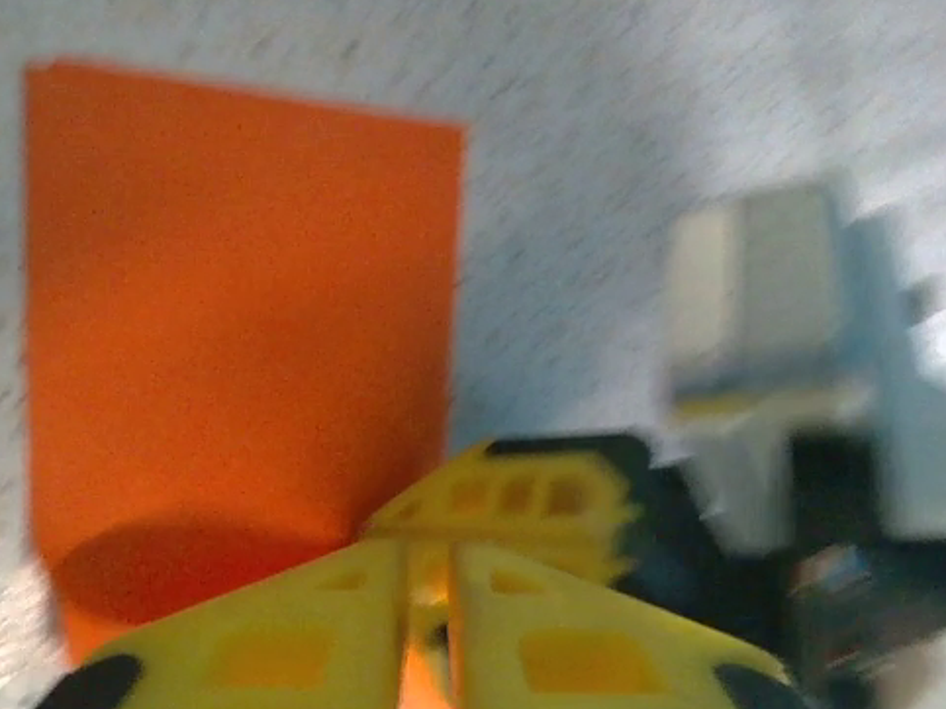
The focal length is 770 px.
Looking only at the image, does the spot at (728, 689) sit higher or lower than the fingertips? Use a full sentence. The spot at (728, 689) is lower in the image.
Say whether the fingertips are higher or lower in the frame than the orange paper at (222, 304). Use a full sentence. The fingertips are lower in the frame.
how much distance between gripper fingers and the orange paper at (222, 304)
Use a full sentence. The straight-line distance between the gripper tips and the orange paper at (222, 304) is 77 mm.
